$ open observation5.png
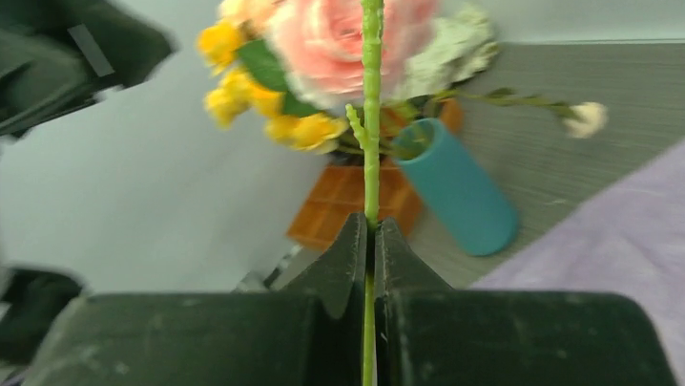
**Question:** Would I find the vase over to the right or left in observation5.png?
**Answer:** right

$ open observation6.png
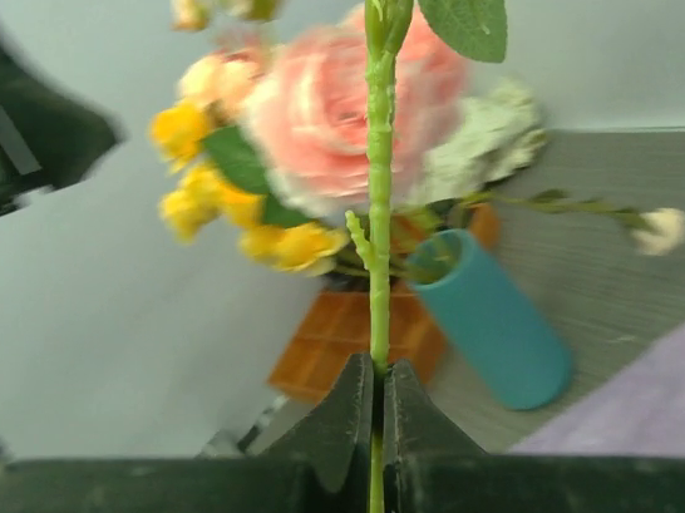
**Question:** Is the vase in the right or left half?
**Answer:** right

